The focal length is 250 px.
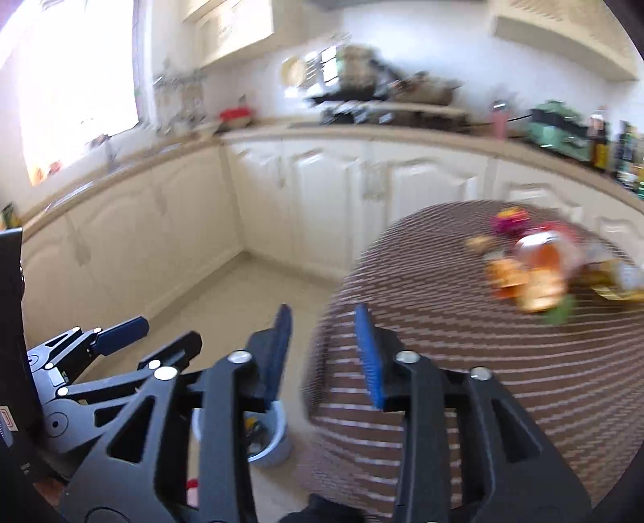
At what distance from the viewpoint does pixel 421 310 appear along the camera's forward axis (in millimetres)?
196

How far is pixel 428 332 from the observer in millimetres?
176

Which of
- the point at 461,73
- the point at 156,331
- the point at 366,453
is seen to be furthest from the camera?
the point at 156,331

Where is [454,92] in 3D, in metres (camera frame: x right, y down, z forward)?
(0.523, -0.623, 0.749)

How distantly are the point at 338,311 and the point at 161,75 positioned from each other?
185.3cm

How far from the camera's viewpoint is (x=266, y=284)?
4.389 feet

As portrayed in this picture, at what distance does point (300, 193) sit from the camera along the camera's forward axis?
104.7 centimetres

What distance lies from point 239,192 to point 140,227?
0.57 m

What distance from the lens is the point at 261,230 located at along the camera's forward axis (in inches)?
51.97

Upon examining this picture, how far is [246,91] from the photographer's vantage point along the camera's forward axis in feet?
5.12

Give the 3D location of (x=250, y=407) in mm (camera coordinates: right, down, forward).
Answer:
(-23, 50, 64)

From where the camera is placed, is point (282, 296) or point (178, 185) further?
point (282, 296)

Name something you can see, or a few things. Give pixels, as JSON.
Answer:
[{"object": "bin", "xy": [274, 439]}]

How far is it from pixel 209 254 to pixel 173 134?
90.8 centimetres

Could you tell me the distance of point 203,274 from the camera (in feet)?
4.13

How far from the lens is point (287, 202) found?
3.655 feet

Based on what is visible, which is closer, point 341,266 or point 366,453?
point 366,453

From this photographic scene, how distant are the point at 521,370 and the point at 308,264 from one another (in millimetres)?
1146
